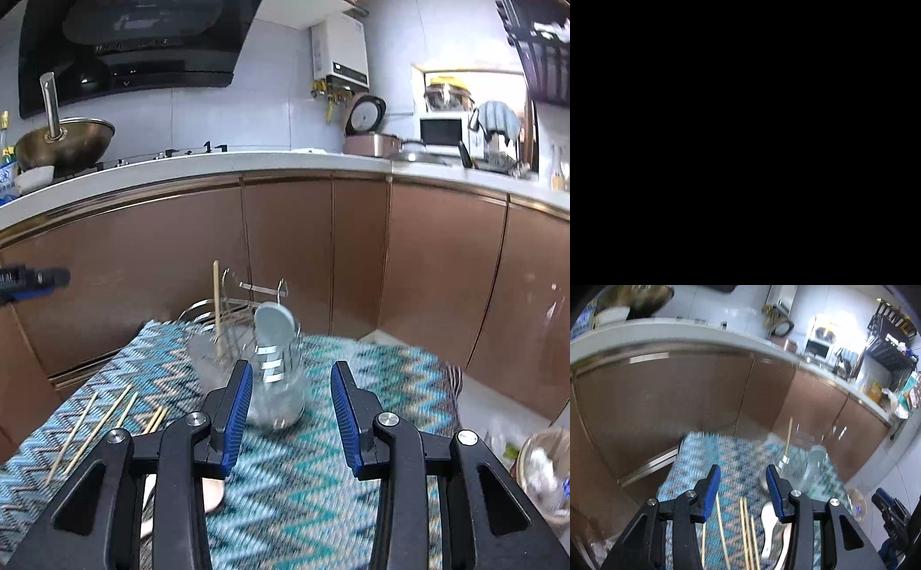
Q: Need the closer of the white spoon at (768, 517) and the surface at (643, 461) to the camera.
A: The white spoon at (768, 517)
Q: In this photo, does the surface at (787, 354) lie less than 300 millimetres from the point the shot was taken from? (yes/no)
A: No
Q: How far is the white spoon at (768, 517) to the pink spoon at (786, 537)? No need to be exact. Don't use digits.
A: Sixty-nine millimetres
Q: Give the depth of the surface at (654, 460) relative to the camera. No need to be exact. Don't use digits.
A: Three hundred fifty-two millimetres
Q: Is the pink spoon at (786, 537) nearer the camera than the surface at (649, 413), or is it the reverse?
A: The pink spoon at (786, 537)
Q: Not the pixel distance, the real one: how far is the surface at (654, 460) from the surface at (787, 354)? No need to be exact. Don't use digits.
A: Eight hundred five millimetres
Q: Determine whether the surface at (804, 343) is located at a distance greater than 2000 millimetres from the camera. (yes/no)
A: No
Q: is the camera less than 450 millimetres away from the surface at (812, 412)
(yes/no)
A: No
